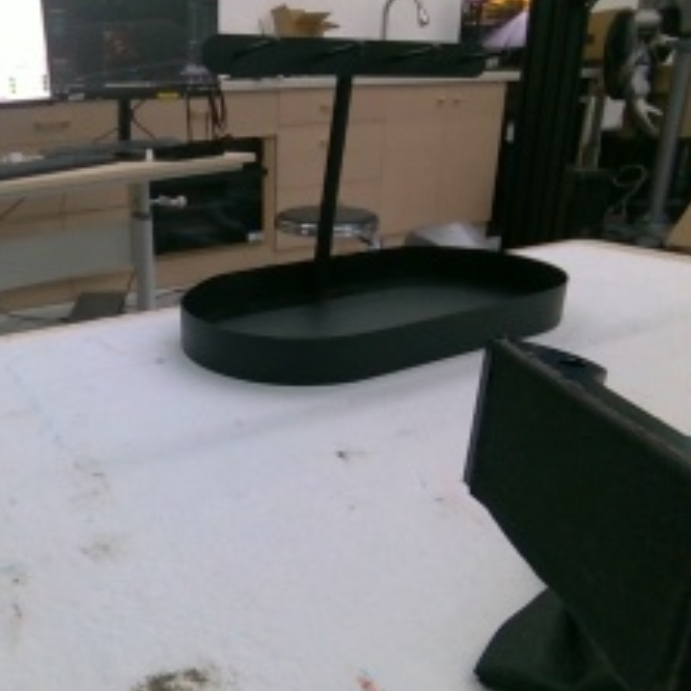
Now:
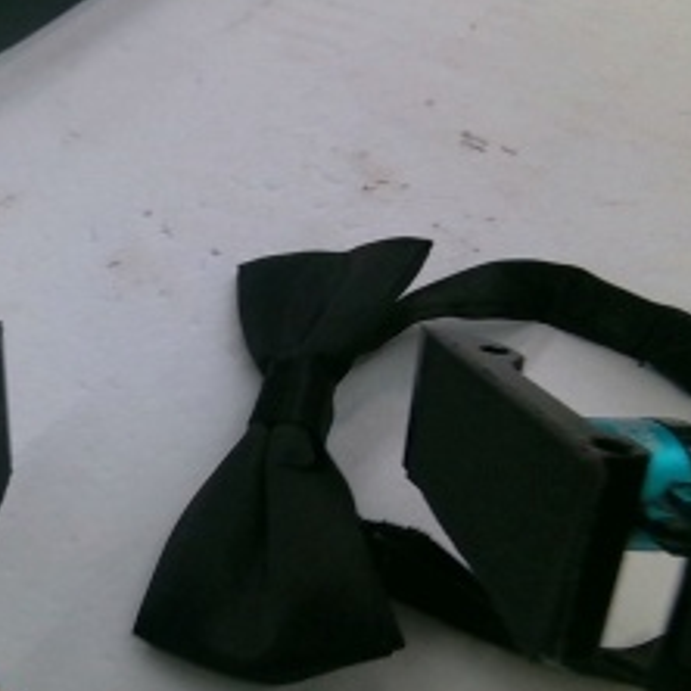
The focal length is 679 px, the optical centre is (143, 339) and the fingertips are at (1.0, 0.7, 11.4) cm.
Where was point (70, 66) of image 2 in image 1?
[398, 399]
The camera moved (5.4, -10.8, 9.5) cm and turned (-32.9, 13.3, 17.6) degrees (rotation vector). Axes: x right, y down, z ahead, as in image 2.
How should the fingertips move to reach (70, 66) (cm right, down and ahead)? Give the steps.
Same point in image 1: (398, 399)
Lens distortion: small
Without the rotation = (398, 399) rotated by (32.9, -13.3, -17.6) degrees = (195, -74)
Parallax in y = -74 - 66 = -140 px
Pixels from centre = -74 - 339 = -413 px
Depth = (focal length * move down - pixels from centre * move ahead) / parallax = (679 * (-10.8) - (-413) * 9.5) / (-140) = (-7333.2 - (-3923.5)) / (-140) = -3409.7 / (-140) = 24.4 cm
Right of the camera = (x - centre x) * depth / focal length = (70 - 143) * 24.4 / 679 = -2.6 cm
Down from the camera = (y - centre y) * depth / focal length = (66 - 339) * 24.4 / 679 = -9.8 cm
Offset = (right, down, depth) - fingertips = (-2.6, -9.8, 24.4) - (1.0, 0.7, 11.4) = (-3.6, -10.5, 13.0) cm
Between the fingers? no
